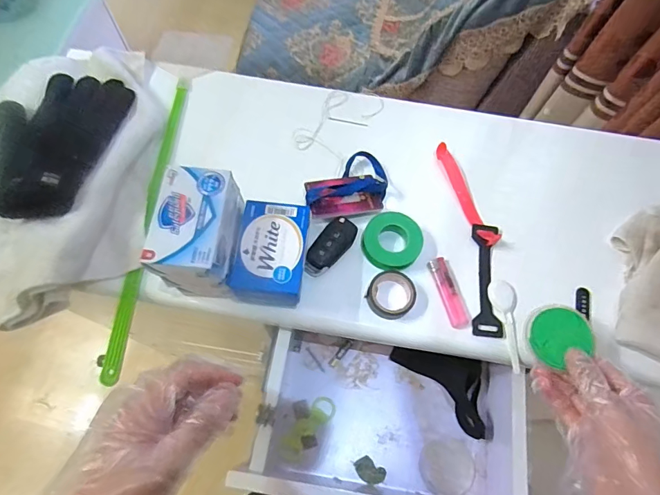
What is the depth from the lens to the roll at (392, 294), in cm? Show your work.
Edges: (364, 295), (416, 295)
Actual size across the line of sight: about 5.7 cm
Size in pixels = 416 - 364 = 52 px
Focal length: about 420 px
Distance from the camera = focal length * actual size / size in pixels = 420 * 5.7 / 52 = 46.0 cm
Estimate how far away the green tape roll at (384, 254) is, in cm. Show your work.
Edges: (361, 241), (423, 241)
Actual size across the line of sight: about 7.1 cm
Size in pixels = 423 - 361 = 62 px
Distance from the camera = focal length * actual size / size in pixels = 420 * 7.1 / 62 = 48.1 cm
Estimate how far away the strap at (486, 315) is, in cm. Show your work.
Edges: (487, 225), (487, 337)
Actual size across the line of sight: about 12.7 cm
Size in pixels = 337 - 225 = 112 px
Distance from the camera = focal length * actual size / size in pixels = 420 * 12.7 / 112 = 47.6 cm
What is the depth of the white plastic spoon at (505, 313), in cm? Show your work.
Edges: (491, 282), (520, 372)
Actual size across the line of sight: about 10.4 cm
Size in pixels = sqrt((520 - 491)^2 + (372 - 282)^2) = 95 px
Distance from the camera = focal length * actual size / size in pixels = 420 * 10.4 / 95 = 46.0 cm
